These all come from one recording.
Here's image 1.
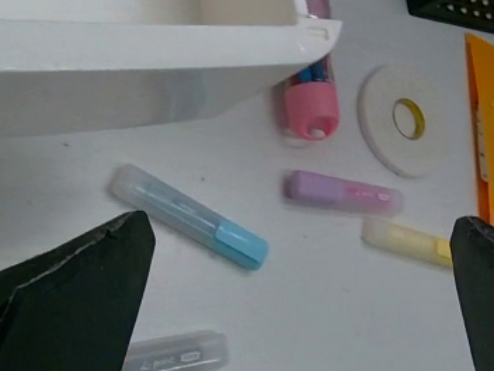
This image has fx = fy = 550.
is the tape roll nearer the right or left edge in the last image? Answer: right
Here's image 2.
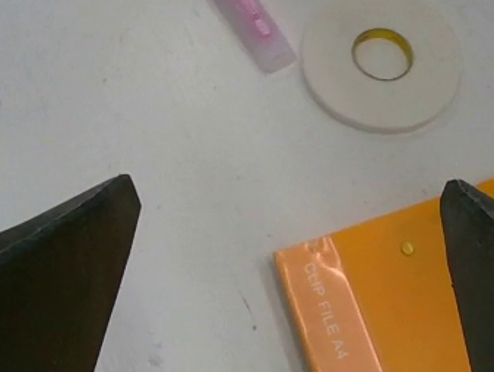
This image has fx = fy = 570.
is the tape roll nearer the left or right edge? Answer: right
